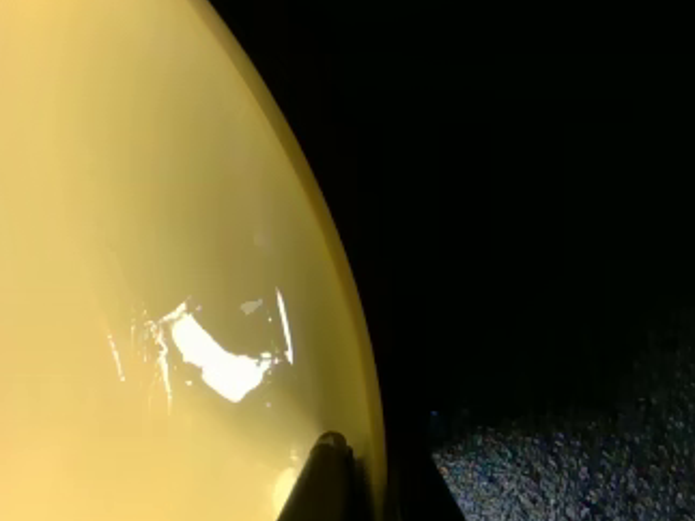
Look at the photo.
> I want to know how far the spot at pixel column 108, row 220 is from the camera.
Around 97 millimeters
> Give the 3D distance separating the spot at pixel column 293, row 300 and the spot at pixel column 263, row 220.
Around 11 millimeters
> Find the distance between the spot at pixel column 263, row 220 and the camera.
Around 91 millimeters
